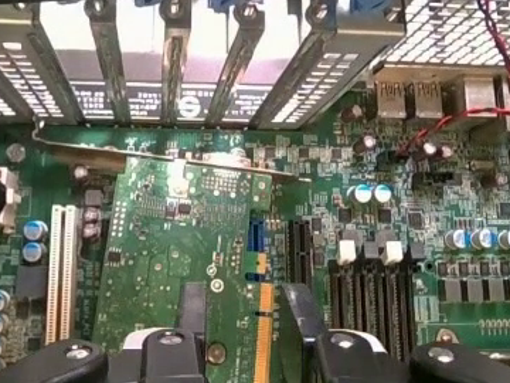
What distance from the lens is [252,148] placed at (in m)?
0.259

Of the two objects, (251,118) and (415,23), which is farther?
(251,118)

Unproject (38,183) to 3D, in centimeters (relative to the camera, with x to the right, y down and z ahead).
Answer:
(-9.6, -0.3, 24.0)

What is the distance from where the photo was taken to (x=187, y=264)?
0.791 ft

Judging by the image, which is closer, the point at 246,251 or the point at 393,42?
the point at 393,42

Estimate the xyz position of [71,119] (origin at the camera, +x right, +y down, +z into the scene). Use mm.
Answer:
(-81, -31, 237)

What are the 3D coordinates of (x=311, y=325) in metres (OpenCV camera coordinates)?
(0.012, 0.030, 0.129)

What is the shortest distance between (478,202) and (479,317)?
2.07 inches

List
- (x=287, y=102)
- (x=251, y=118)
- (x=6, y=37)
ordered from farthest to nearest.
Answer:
(x=251, y=118) > (x=287, y=102) > (x=6, y=37)

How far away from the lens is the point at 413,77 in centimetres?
25.3

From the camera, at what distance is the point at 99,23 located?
0.145 m

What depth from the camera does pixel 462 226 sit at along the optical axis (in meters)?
0.271

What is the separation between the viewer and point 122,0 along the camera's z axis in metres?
0.139

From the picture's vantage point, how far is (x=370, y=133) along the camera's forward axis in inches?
10.46

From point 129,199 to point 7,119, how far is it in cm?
6.3

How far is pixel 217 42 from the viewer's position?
0.163 metres

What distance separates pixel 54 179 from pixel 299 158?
0.368 ft

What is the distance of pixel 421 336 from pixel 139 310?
125mm

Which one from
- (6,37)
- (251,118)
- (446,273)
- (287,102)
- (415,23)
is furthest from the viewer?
(446,273)

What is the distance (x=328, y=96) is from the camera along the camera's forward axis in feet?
0.695

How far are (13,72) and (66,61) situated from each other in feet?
0.064

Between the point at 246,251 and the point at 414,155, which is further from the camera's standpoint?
the point at 414,155

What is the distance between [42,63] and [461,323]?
0.211 m
